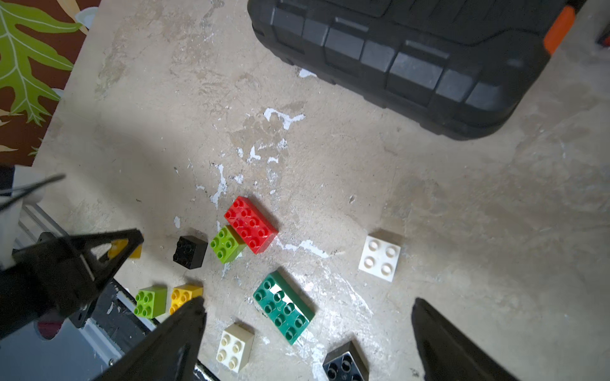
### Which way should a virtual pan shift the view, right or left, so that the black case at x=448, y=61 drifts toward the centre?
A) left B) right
B)

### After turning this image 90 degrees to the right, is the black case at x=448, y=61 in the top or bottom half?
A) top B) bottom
B)

